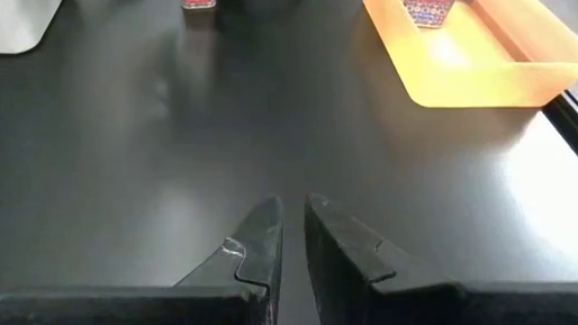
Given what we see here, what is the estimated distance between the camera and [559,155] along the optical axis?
39.4cm

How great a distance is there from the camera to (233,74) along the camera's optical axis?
40.9 cm

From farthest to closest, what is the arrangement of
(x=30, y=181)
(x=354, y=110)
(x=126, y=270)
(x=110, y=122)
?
(x=354, y=110), (x=110, y=122), (x=30, y=181), (x=126, y=270)

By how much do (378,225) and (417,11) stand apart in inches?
12.93

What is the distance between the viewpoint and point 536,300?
37 millimetres

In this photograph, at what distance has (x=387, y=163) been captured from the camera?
1.174 ft

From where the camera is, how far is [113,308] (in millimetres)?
33

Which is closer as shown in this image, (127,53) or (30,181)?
(30,181)

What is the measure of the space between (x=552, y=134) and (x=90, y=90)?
49.6cm

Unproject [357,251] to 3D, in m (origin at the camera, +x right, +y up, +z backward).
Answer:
(0.013, -0.017, -0.072)

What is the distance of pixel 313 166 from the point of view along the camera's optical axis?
0.34 m

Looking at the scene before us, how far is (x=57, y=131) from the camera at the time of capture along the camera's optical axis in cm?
32.9

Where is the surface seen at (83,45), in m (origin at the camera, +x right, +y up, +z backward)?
(-0.242, 0.138, -0.409)

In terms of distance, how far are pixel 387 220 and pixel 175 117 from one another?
0.725 ft

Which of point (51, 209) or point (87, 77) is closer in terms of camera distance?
point (51, 209)

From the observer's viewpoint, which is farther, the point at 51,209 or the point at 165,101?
the point at 165,101

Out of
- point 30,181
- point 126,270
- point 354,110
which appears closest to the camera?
point 126,270

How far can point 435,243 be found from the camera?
1.026 ft

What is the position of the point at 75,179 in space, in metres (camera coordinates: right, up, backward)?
(-0.183, -0.014, -0.301)

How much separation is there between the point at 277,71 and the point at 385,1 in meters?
0.17

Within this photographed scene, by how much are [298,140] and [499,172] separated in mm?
198

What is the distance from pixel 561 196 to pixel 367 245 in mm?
374

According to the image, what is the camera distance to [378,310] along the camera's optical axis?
2.40 inches
